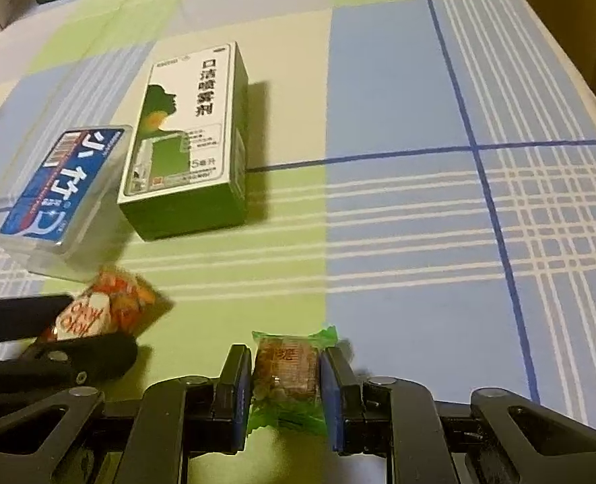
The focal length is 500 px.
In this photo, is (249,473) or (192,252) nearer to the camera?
(249,473)

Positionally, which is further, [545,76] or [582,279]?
[545,76]

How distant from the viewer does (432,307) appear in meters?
0.192

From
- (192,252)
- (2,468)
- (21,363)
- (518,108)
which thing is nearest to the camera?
(2,468)

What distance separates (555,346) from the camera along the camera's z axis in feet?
0.557

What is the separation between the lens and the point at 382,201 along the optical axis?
23.1cm

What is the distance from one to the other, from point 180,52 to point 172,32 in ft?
0.135

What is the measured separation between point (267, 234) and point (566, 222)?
13.7 centimetres

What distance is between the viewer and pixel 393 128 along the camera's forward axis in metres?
0.260

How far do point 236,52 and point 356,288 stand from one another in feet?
0.523

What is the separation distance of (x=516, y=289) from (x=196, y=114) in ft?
0.567

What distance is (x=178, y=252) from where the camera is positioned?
235 millimetres

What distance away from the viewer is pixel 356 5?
35.6cm

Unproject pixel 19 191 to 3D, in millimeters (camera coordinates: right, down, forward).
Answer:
(-183, -33, 294)

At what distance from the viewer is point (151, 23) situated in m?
0.409

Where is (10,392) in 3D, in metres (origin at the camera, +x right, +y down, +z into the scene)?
(-0.081, 0.043, 0.122)

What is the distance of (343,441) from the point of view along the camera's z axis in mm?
94

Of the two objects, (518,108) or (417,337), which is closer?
(417,337)

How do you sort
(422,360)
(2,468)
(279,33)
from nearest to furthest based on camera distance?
(2,468)
(422,360)
(279,33)

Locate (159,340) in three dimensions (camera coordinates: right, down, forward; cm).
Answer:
(-5.9, 4.2, 20.6)

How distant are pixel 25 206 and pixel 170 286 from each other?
9.3 centimetres

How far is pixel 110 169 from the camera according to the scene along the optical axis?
0.242m

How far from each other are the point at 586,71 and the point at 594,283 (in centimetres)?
67.4
